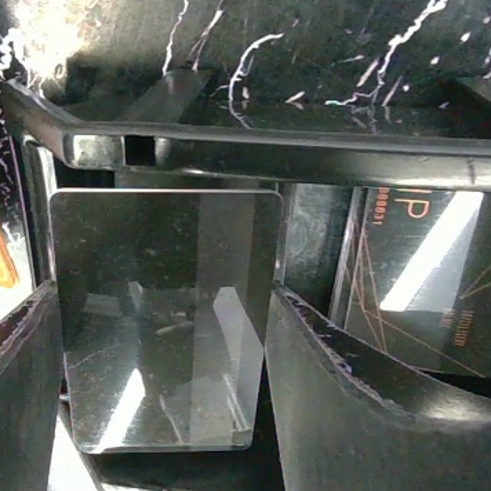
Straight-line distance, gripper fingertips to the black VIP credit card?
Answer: around 9.3 centimeters
